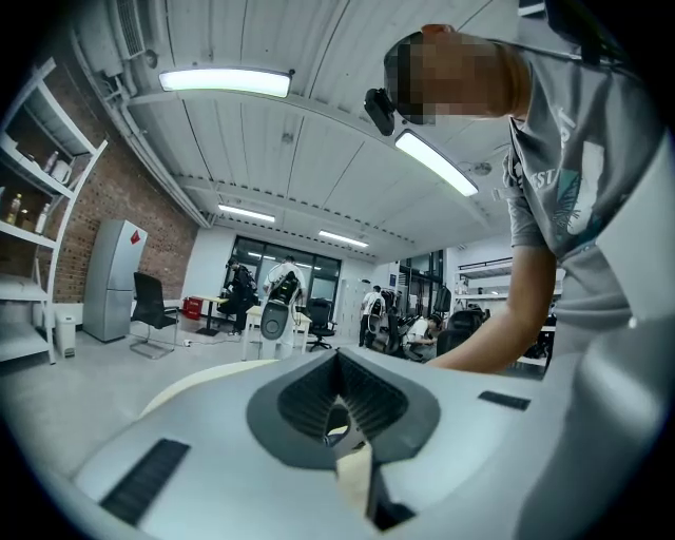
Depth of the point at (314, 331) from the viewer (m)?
3.373

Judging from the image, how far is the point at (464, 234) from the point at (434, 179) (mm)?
1910

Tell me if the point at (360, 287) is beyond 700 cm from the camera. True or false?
false

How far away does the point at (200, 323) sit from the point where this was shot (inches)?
121.1

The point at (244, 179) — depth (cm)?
244.7

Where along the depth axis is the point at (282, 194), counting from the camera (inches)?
112.5

